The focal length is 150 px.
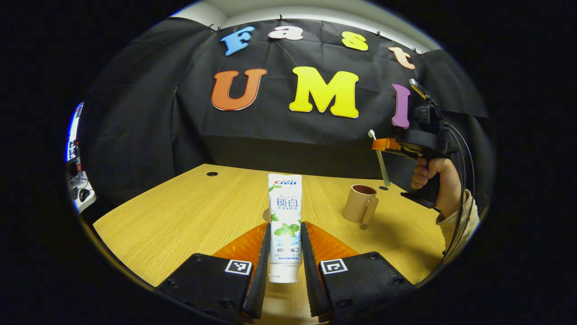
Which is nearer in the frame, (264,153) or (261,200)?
(261,200)

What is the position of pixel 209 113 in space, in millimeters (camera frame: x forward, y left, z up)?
(601, 376, 295)

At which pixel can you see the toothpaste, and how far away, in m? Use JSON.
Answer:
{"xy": [284, 220], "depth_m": 0.126}

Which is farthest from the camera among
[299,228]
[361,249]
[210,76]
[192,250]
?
[210,76]

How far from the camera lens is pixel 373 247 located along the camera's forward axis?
0.213m

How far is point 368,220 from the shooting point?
0.277 meters

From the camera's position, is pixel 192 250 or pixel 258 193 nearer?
pixel 192 250

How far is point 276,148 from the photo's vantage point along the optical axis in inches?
25.81

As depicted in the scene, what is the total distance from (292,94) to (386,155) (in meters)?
0.592

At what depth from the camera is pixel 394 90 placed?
1.704 ft

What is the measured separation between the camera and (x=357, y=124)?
0.619 m

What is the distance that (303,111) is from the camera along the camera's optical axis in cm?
61.2

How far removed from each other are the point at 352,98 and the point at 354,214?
609mm

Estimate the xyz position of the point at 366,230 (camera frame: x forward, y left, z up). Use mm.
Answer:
(278, -197, -179)

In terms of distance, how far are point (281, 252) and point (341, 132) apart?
25.37 inches

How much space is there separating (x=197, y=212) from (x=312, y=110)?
24.68 inches

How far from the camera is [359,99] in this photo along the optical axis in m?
0.588

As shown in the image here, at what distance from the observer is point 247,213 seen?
0.332 m

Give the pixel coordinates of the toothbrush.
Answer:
(381, 163)

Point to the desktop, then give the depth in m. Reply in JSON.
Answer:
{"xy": [180, 217], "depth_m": 0.252}
